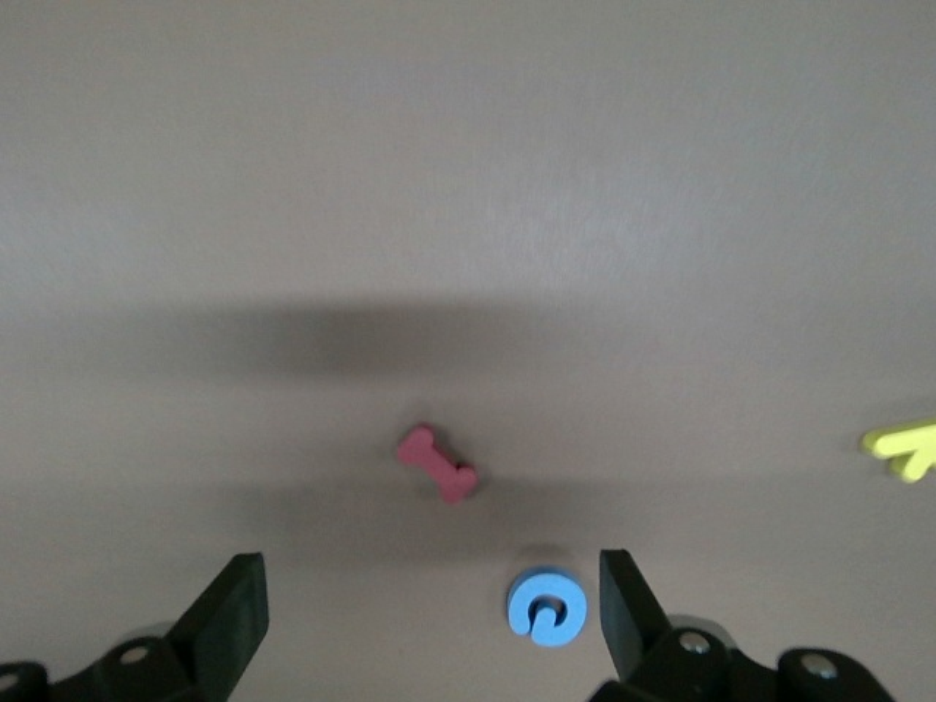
<question>my fingertips and the yellow letter at (907,446), less than 8 cm apart? Yes or no?</question>
<answer>no</answer>
<question>my fingertips and the pink bone at (438,465), less than 3.2 cm apart? Yes or no?</question>
<answer>no</answer>
